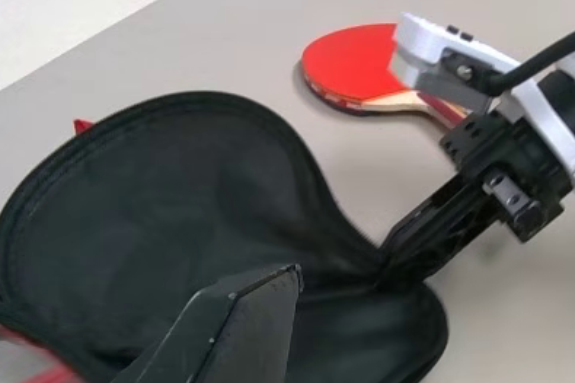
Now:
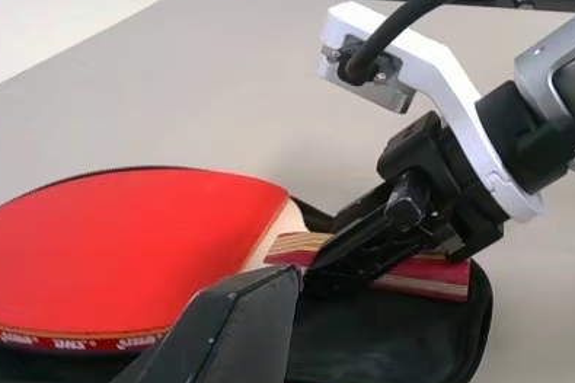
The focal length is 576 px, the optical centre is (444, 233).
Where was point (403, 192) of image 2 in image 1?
moved
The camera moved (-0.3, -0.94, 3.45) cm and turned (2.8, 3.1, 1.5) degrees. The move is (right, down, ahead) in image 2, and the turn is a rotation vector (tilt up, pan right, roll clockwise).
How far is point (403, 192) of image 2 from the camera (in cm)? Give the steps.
Match in image 1: it moved, so can't triangulate
Estimated depth ≈ 21.7 cm
